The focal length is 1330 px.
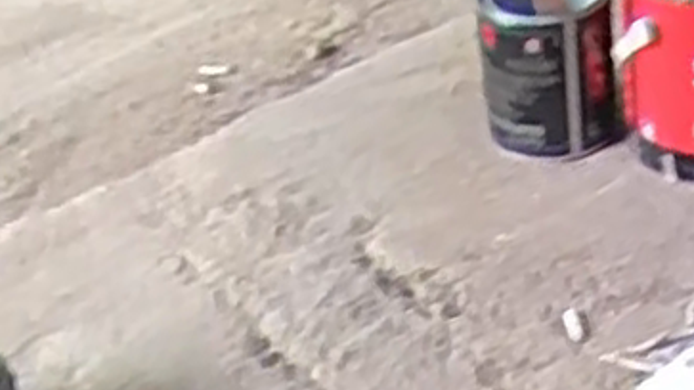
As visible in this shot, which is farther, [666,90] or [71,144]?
[71,144]

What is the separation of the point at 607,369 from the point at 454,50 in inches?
20.89

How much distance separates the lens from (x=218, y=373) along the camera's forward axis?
0.895m

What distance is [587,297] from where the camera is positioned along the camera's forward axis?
35.89 inches

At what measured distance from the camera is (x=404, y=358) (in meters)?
0.878

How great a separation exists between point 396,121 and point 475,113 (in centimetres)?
6.9

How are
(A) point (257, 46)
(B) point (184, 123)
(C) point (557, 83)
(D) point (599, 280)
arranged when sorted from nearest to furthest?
(D) point (599, 280), (C) point (557, 83), (B) point (184, 123), (A) point (257, 46)

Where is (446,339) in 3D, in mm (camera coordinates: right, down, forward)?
(67, 97, 893)

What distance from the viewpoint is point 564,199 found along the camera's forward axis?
3.384ft

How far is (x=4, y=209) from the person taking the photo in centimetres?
114.8

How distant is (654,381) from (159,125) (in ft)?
1.954

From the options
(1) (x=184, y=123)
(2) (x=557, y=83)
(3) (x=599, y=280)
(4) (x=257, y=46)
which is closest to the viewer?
(3) (x=599, y=280)

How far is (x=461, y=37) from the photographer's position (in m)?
1.331

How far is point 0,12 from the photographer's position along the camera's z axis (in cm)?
151.8

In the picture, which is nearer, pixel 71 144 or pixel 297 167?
pixel 297 167

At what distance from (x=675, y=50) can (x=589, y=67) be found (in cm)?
11.0

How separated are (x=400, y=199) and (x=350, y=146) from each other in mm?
94

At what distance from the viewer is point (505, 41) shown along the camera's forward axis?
1029 millimetres

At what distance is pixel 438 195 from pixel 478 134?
0.104 m

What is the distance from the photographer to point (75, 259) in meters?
1.014

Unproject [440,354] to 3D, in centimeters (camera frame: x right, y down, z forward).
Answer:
(6.2, 10.6, 88.2)

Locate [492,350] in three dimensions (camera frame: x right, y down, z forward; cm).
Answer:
(9.6, 10.3, 87.8)
